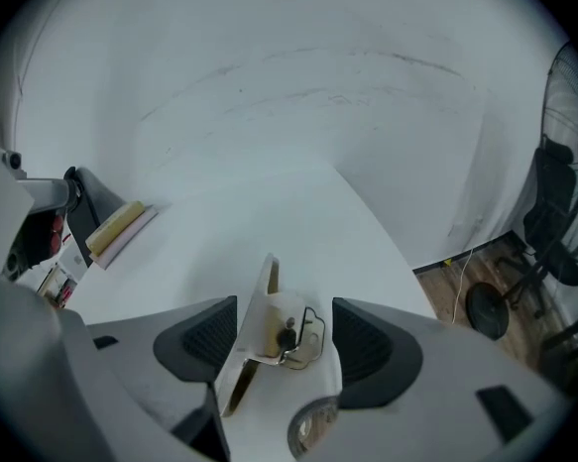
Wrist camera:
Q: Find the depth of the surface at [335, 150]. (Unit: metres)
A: about 0.378 metres
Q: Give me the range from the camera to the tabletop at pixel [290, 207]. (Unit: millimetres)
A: about 301 millimetres
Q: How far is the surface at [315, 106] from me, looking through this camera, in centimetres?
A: about 30.5 centimetres
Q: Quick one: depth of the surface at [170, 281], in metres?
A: about 0.214 metres
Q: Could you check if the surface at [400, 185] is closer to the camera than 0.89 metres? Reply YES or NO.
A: YES
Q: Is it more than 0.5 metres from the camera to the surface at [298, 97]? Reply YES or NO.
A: NO
